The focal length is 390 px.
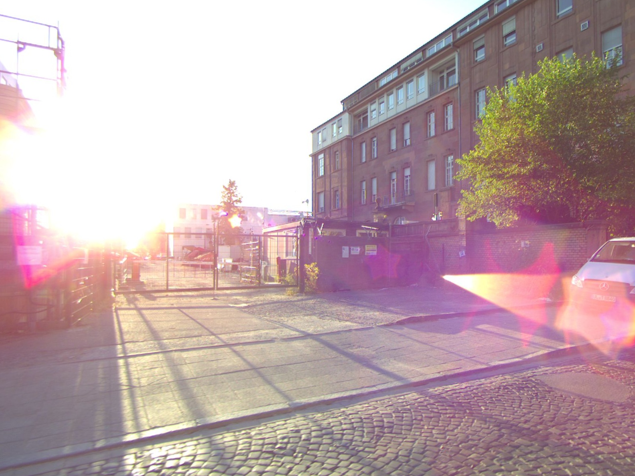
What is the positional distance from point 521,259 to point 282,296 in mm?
8205

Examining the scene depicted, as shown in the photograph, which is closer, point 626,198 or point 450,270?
point 626,198

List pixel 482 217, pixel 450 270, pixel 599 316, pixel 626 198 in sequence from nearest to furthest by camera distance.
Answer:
1. pixel 599 316
2. pixel 626 198
3. pixel 482 217
4. pixel 450 270

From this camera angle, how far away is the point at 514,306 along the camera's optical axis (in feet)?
32.3

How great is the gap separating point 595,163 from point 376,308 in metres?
8.35

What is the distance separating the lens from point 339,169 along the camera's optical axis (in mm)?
46831

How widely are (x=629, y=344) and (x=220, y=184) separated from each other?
211 ft

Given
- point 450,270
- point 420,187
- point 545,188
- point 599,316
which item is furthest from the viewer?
point 420,187

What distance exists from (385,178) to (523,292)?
94.7 feet

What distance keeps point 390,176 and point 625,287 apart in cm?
3195

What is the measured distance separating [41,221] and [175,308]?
14.5 ft

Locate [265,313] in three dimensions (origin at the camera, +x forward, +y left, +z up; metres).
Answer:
(10.46, 1.37, -1.91)

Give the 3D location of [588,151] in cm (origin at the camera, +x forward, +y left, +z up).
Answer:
(1182, -843, 257)

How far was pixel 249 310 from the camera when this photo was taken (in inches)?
433

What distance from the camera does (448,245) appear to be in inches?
668

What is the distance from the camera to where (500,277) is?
516 inches

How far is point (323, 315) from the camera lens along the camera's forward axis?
9875 millimetres

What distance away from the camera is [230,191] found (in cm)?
6581

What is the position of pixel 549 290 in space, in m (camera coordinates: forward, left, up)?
(11.57, -7.02, -1.53)

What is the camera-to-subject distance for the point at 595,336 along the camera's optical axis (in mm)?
7140

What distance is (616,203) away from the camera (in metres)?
11.8

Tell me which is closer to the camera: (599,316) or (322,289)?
(599,316)

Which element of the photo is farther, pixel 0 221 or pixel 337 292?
pixel 337 292
